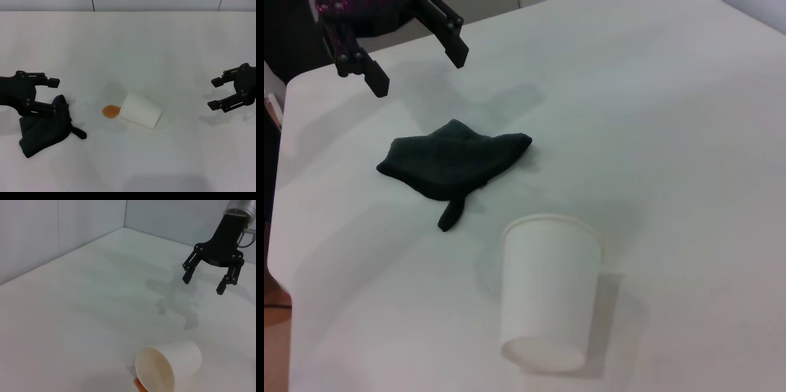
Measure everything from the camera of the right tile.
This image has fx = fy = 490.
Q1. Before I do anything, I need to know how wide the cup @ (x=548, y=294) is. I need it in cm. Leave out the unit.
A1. 6.1

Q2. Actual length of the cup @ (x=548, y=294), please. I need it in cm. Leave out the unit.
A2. 10.2

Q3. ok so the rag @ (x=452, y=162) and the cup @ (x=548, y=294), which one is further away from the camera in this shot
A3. rag

